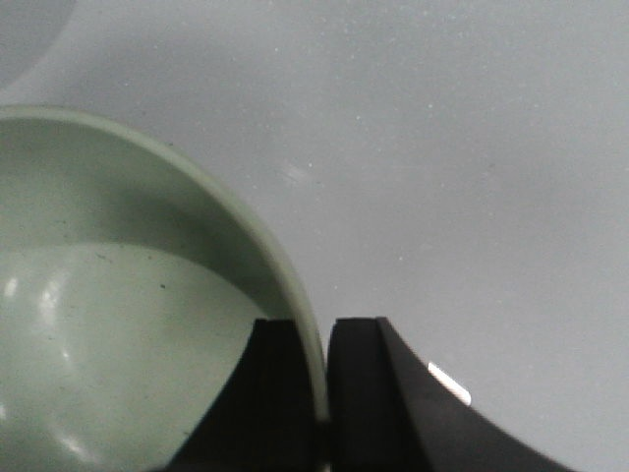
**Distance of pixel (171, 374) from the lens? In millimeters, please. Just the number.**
157

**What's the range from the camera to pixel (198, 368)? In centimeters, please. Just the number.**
15.7

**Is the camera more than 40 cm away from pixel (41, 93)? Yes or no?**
no

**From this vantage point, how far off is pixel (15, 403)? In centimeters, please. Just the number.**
15.1

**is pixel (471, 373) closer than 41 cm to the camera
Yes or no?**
yes

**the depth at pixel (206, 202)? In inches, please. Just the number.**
5.8

